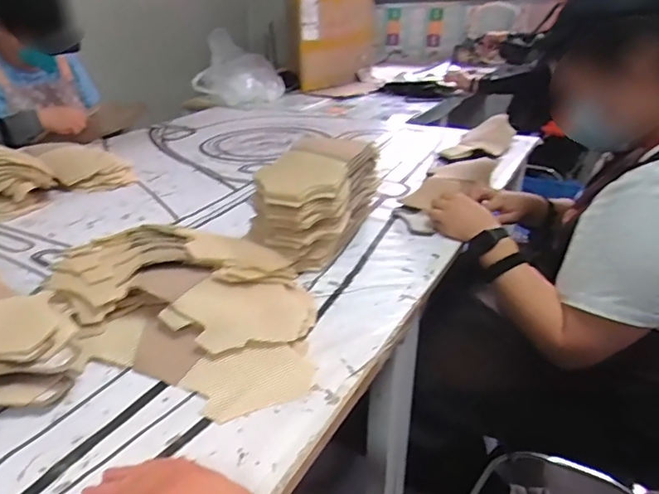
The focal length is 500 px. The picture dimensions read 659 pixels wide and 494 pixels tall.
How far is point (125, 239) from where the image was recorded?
69.1cm

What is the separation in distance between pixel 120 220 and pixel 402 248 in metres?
0.568

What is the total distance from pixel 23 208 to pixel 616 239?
3.558ft

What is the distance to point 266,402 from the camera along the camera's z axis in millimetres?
538

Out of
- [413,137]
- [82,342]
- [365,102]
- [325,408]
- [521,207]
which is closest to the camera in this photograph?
[325,408]

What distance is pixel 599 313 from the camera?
74.1 cm

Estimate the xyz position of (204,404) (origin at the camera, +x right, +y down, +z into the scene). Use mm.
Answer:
(-133, 167, 524)

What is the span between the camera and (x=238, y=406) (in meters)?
0.526

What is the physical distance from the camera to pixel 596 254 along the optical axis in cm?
75.8

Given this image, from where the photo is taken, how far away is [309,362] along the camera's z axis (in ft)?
1.972

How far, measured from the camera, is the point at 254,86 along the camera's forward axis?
222.8 centimetres

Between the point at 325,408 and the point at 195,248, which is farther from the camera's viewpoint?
the point at 195,248

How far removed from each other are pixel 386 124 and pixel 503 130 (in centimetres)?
44.0

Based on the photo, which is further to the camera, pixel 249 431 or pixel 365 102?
pixel 365 102

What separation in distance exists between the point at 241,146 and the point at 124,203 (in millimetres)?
560

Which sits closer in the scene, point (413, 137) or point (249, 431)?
point (249, 431)

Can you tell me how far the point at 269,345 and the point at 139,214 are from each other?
55.9 cm

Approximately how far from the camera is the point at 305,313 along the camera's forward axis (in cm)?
64.8

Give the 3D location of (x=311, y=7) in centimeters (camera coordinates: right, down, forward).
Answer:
(-8.9, -113.7, 238.3)

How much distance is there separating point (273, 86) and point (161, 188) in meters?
1.297

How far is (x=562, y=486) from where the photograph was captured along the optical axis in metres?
1.141

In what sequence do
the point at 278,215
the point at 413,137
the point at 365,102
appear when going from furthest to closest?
the point at 365,102
the point at 413,137
the point at 278,215

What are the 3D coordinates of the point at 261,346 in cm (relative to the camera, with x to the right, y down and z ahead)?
(-8.2, 11.8, 59.3)
